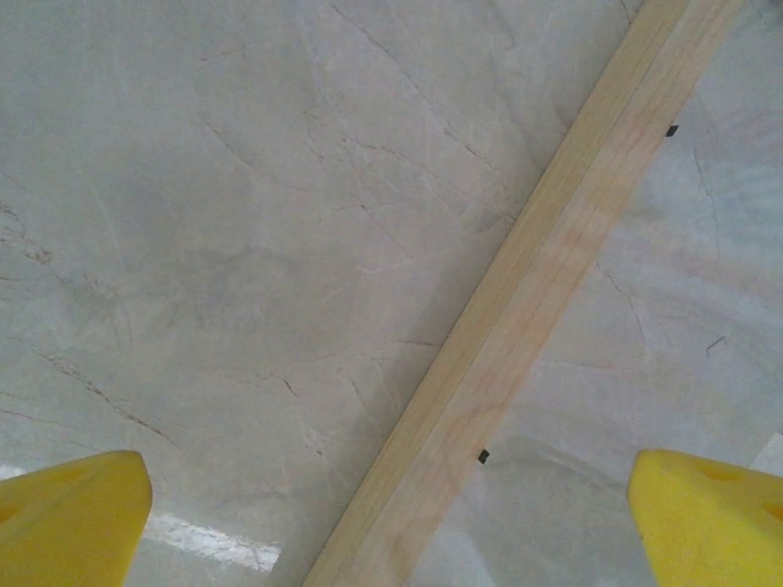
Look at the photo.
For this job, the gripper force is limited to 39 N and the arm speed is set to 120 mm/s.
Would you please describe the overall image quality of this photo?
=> Slightly soft and hazy.
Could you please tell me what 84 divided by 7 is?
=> 84 divided by 7 is 12.
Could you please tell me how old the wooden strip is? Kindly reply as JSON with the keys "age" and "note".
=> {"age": null, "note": "Sorry, the age can't be told from the photo."}
you're the gripper. is the rail near [540, 283] less than 0.04 meters from your fingertips? Answer in JSON.
=> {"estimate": false}
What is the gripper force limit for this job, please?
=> 39 N, as set.
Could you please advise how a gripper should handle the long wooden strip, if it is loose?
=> Please grip it gently across its narrow sides and test that it moves freely before lifting.
